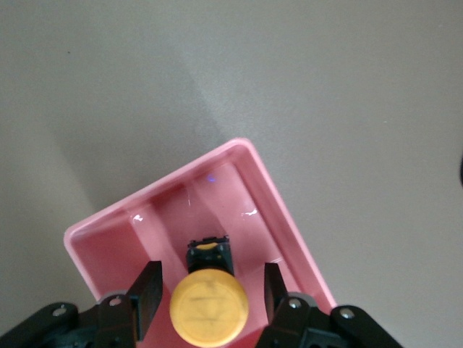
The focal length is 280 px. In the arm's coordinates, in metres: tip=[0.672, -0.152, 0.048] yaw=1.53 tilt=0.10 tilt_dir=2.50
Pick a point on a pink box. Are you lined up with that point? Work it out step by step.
Pink box: pixel (222, 193)
Where the gripper would land: (214, 277)
Gap right in the picture ≈ 0.006 m
Gap up in the picture ≈ 0.043 m
Picture right, in the arm's axes = (cos(yaw), sin(yaw)) = (cos(1.53), sin(1.53)) = (0.041, 0.999)
Picture up, in the arm's axes = (-sin(yaw), cos(yaw)) = (-0.999, 0.041)
Move = gap right · picture right + gap up · picture up = 0.006 · (0.041, 0.999) + 0.043 · (-0.999, 0.041) = (-0.043, 0.008) m
New position = tip + move = (0.672, -0.152) + (-0.043, 0.008) = (0.629, -0.144) m
Length of the move = √((-0.043)² + 0.008²) = 0.044 m
Lined up (within 0.02 m)? 0.044 ≥ 0.02, so no
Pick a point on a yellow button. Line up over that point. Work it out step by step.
Yellow button: pixel (210, 308)
Where the gripper would land: (214, 277)
Gap right in the picture ≈ -0.003 m
Gap up in the picture ≈ -0.005 m
Picture right, in the arm's axes = (cos(yaw), sin(yaw)) = (cos(1.53), sin(1.53)) = (0.041, 0.999)
Picture up, in the arm's axes = (-sin(yaw), cos(yaw)) = (-0.999, 0.041)
Move = gap right · picture right + gap up · picture up = -0.003 · (0.041, 0.999) + (-0.005) · (-0.999, 0.041) = (0.005, -0.003) m
New position = tip + move = (0.672, -0.152) + (0.005, -0.003) = (0.677, -0.155) m
Length of the move = √(0.005² + (-0.003)²) = 0.006 m
Lined up already (within 0.02 m)? 0.006 < 0.02, so yes
